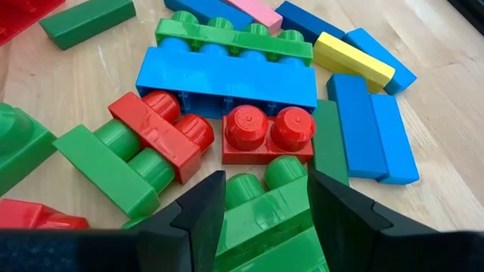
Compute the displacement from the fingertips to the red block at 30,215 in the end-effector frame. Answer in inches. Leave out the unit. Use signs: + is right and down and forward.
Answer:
(-4.6, 0.9, 0.2)
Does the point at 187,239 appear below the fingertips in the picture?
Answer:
yes
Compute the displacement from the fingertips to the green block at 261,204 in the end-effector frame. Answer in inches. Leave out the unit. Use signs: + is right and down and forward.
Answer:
(0.0, 1.1, 0.8)
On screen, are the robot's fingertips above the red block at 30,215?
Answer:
yes
